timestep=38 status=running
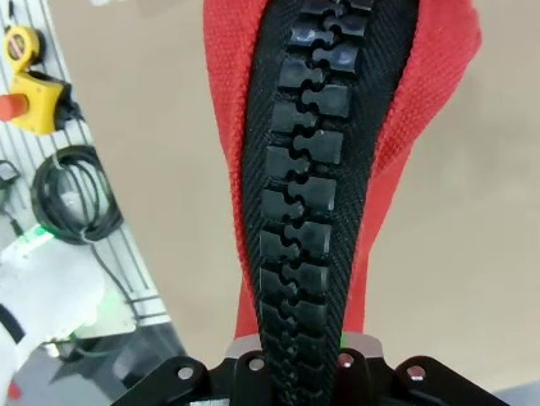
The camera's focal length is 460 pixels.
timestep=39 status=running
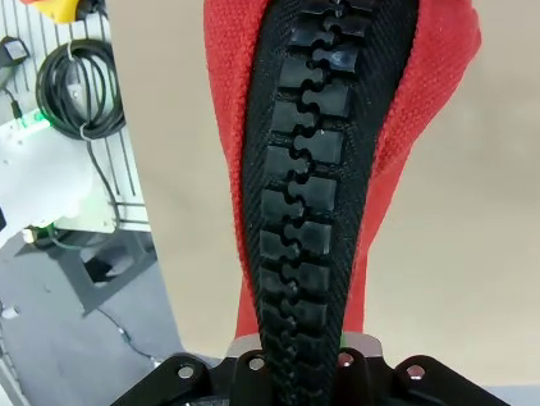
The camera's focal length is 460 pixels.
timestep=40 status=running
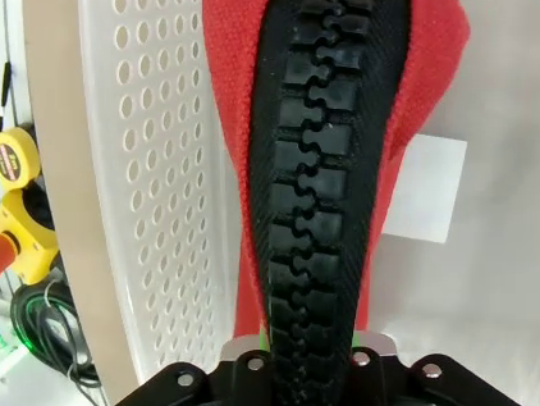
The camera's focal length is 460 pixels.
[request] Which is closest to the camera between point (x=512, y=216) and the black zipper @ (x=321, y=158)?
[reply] the black zipper @ (x=321, y=158)
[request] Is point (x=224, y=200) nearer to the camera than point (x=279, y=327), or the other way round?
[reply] point (x=279, y=327)
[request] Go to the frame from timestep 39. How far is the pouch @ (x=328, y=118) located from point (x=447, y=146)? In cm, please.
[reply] 34.2 cm
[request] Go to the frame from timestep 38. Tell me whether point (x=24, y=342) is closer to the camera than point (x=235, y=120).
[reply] no
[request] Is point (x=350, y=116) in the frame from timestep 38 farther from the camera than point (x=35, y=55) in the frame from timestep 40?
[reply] no
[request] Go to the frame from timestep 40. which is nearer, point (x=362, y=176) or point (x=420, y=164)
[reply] point (x=362, y=176)
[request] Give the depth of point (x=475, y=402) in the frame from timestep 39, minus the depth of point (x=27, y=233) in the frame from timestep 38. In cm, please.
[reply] -59.6 cm
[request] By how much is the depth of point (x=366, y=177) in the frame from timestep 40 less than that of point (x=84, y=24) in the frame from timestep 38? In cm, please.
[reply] 36.2 cm
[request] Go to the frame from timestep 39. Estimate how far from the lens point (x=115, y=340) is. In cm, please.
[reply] 211.1 cm
